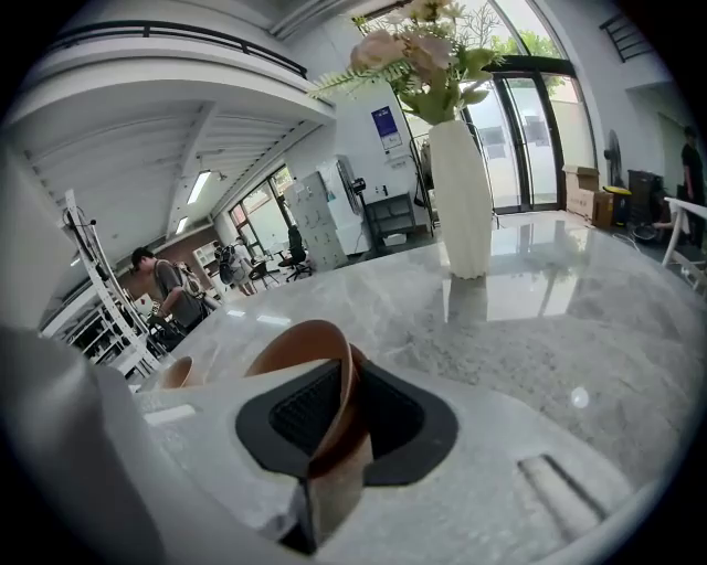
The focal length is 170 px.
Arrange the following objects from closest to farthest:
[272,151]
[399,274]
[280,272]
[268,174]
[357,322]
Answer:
[357,322]
[399,274]
[272,151]
[268,174]
[280,272]

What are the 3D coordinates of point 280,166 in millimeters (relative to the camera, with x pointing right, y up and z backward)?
(-1654, 2694, -3392)

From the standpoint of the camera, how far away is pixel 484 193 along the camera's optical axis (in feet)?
0.527

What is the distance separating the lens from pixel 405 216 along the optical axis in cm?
259.0

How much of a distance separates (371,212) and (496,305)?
2889mm

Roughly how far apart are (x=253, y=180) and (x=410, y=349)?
16.166 feet

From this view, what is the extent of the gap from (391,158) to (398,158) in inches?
4.16

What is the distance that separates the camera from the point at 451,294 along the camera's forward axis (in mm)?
213

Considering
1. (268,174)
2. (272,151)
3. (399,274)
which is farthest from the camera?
(268,174)

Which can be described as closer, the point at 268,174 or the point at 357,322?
the point at 357,322

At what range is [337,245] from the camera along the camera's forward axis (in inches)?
121.41

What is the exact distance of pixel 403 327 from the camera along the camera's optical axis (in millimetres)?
196

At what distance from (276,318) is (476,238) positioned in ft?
1.225

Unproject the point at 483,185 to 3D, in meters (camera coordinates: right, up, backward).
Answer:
(0.164, 0.114, -0.157)

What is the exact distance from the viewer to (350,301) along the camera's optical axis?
0.285 m

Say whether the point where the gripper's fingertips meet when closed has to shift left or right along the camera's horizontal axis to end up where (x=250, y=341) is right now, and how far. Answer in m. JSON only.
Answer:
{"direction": "left", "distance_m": 0.182}

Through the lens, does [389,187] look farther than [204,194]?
No

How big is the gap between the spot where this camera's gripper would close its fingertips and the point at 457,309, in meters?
0.164

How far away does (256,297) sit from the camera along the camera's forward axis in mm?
482

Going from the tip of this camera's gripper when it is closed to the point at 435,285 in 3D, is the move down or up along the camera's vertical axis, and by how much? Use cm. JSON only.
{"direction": "up", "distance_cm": 4.3}

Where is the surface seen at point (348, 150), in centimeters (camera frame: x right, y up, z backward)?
(-1.2, 219.8, -246.0)

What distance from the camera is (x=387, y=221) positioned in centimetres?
275.7

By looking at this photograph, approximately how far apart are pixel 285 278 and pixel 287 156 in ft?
9.015

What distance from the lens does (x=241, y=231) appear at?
4.884 meters

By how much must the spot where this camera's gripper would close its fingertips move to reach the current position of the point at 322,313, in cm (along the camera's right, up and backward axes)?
(-4.0, -0.8, -17.7)

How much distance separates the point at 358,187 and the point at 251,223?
4.206 m

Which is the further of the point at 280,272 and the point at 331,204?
the point at 280,272
